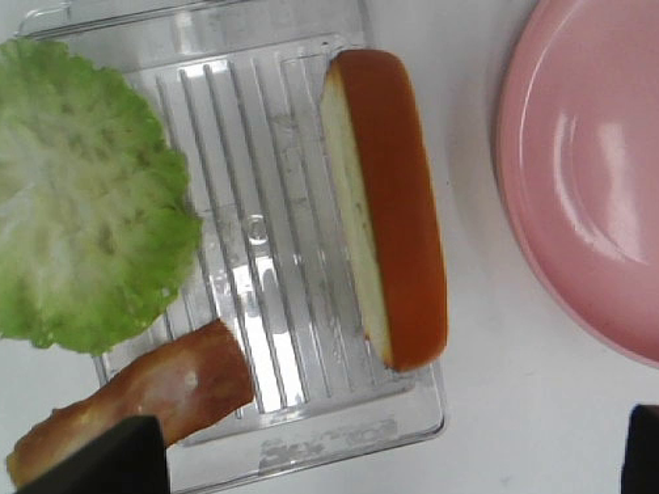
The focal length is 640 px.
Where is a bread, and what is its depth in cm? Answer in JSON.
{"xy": [388, 223], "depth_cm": 17.2}
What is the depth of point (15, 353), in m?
0.296
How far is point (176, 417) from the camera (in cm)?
29.5
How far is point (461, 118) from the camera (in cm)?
30.8
